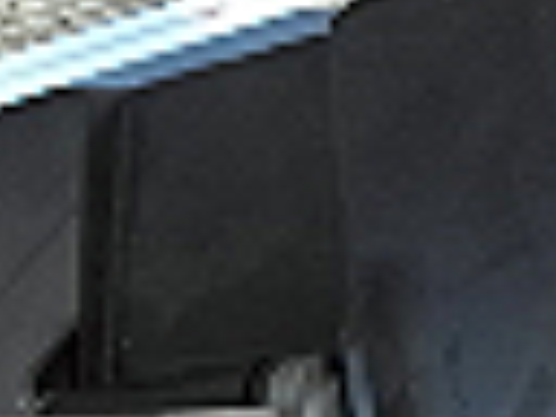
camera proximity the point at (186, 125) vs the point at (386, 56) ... The point at (386, 56)
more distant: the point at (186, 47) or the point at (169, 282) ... The point at (186, 47)
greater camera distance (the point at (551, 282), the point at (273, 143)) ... The point at (273, 143)
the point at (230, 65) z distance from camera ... 23.2 inches
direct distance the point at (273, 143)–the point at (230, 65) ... 3.4 inches
